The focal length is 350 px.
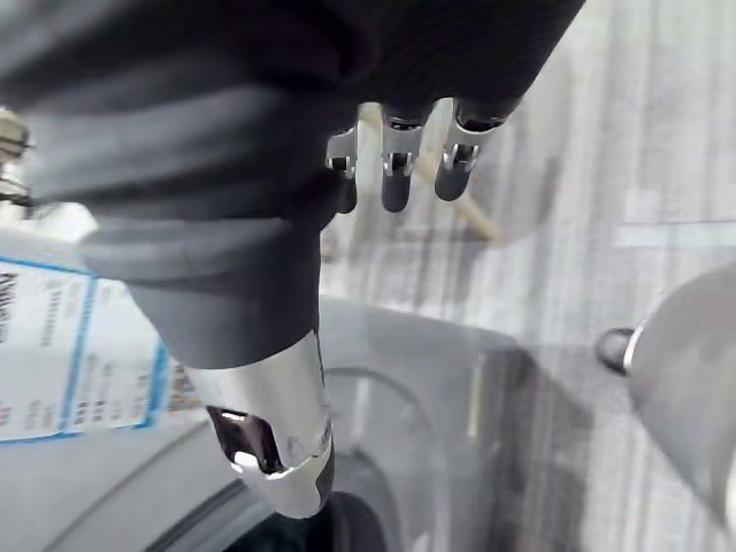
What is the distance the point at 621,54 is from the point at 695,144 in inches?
8.85

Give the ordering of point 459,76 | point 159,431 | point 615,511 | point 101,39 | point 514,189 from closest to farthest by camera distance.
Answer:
point 101,39 → point 459,76 → point 159,431 → point 615,511 → point 514,189

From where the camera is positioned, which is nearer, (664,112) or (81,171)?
(81,171)

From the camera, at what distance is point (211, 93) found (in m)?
0.041

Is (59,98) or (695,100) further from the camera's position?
(695,100)

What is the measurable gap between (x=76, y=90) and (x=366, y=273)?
0.834 m

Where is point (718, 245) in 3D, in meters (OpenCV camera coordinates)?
(0.516, -0.062, 0.487)

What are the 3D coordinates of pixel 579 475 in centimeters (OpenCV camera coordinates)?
(33.9, 28.8, 52.9)

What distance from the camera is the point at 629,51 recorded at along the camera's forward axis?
0.610m

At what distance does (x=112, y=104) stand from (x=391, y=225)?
831 millimetres

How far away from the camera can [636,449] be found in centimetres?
49.5

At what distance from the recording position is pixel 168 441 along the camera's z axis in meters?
0.159

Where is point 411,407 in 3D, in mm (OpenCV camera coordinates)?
(50, 113, 327)

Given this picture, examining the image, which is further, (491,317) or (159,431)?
(491,317)

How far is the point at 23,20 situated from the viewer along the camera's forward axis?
3.8 centimetres

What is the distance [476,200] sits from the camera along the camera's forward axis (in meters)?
0.727

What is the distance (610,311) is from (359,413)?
492mm

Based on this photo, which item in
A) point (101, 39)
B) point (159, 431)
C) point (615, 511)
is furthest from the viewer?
point (615, 511)

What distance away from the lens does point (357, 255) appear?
0.908 m

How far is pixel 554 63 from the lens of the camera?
68.9 centimetres

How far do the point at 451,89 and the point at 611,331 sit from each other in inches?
23.93

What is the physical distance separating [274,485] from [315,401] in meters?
0.020

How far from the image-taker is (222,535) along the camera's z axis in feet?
0.590
